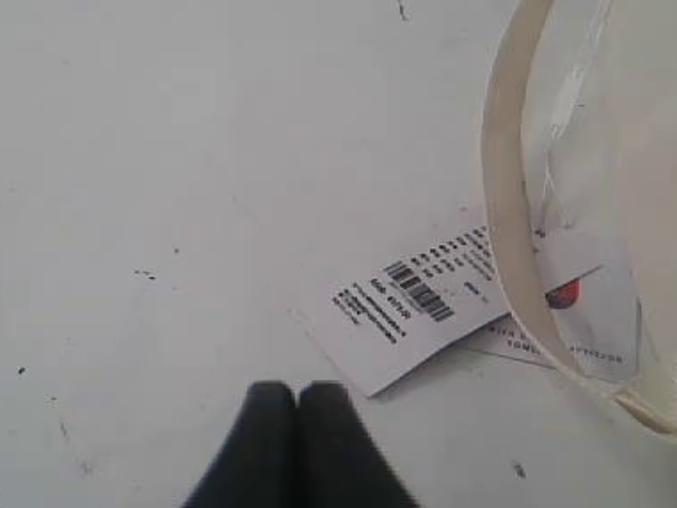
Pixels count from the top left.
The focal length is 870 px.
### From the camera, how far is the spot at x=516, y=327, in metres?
Roughly 0.313 m.

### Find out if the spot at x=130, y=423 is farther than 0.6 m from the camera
No

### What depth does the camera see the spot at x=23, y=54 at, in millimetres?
427 mm from the camera.

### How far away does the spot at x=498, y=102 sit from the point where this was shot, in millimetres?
Approximately 405 mm.

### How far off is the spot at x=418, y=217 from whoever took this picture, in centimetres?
The camera is 34.8 cm from the spot at x=418, y=217.

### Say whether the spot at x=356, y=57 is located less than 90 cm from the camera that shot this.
Yes

